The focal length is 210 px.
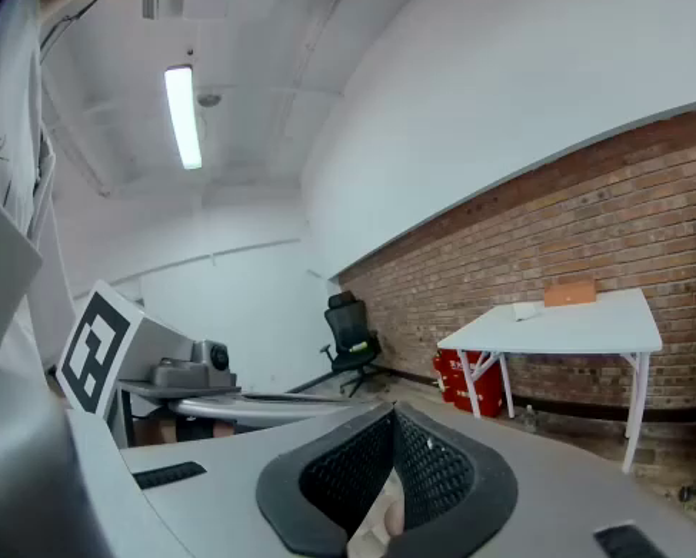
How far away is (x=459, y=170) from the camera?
40.10 inches

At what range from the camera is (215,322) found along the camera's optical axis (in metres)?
2.545

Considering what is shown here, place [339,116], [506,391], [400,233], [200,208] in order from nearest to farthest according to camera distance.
[506,391] → [400,233] → [339,116] → [200,208]

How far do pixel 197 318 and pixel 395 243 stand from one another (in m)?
2.482

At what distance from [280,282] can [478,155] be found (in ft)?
8.734

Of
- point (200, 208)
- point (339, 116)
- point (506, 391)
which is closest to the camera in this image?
point (506, 391)

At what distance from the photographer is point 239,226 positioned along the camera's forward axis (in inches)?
113.94

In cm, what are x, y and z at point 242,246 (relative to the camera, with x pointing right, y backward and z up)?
(-141.9, -285.7, 43.8)

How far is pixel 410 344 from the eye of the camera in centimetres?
193.6

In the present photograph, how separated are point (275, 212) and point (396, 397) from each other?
9.403 feet

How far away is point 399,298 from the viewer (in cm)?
194.9

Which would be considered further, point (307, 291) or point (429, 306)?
point (307, 291)

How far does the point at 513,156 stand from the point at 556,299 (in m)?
0.688

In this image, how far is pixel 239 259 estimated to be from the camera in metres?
2.819

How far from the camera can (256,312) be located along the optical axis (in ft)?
9.057

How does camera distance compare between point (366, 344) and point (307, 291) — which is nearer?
point (366, 344)

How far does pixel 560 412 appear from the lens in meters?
0.738

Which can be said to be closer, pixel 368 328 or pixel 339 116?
pixel 339 116

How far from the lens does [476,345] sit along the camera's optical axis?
661 millimetres

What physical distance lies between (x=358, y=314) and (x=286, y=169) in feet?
7.467

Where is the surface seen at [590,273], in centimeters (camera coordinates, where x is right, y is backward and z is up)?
(107.3, -60.4, 5.3)

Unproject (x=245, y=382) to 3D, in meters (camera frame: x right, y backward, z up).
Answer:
(-1.332, -2.492, -1.257)

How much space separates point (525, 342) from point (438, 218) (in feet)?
3.466
